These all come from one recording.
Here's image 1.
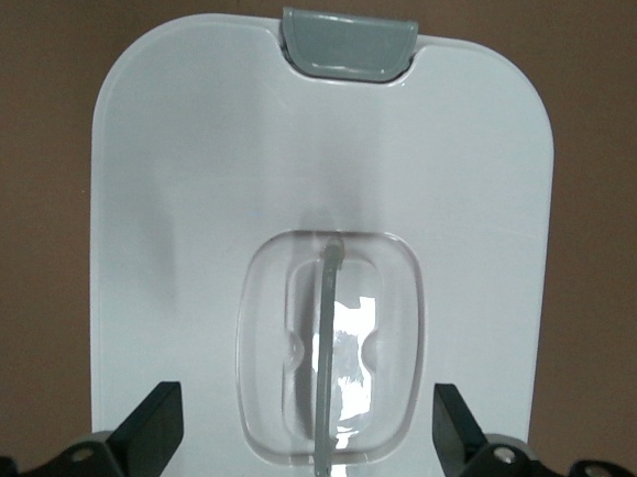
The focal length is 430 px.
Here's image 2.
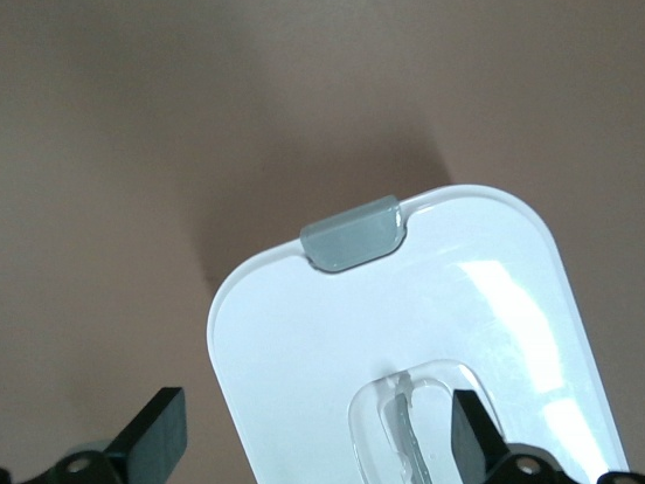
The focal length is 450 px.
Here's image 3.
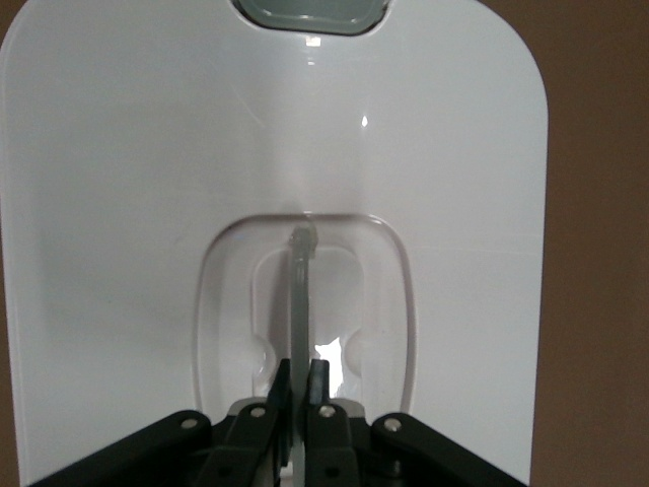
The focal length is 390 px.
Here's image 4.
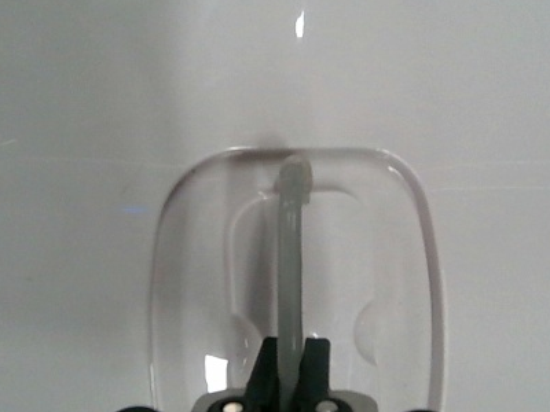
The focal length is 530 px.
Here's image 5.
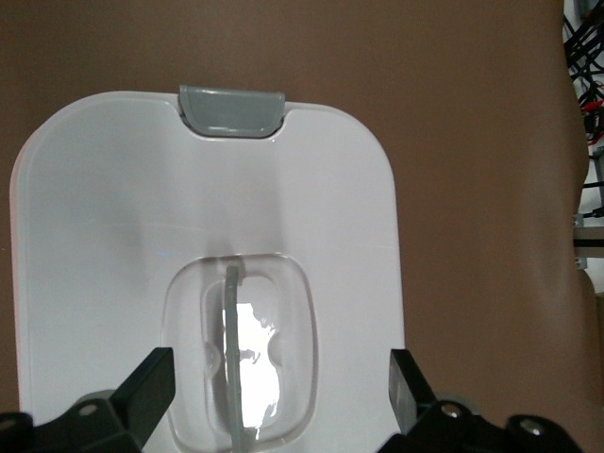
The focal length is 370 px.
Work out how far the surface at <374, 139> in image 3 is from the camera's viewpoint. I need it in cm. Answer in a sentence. The camera sees the surface at <374, 139> in image 3 at a depth of 17.9 centimeters.
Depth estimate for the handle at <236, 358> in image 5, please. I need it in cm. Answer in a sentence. The distance between the lens and the handle at <236, 358> in image 5 is 21.4 centimeters.
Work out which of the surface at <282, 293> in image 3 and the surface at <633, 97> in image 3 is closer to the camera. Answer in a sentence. Between the surface at <282, 293> in image 3 and the surface at <633, 97> in image 3, the one closer to the camera is the surface at <282, 293> in image 3.
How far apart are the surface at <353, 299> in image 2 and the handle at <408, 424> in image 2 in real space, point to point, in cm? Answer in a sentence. Going straight from the surface at <353, 299> in image 2 to the handle at <408, 424> in image 2 covers 9.0 centimeters.
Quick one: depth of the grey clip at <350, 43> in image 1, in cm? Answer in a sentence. The camera depth at the grey clip at <350, 43> in image 1 is 19.6 centimeters.
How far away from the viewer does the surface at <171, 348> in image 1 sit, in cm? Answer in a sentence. The range from the camera to the surface at <171, 348> in image 1 is 20.8 centimeters.
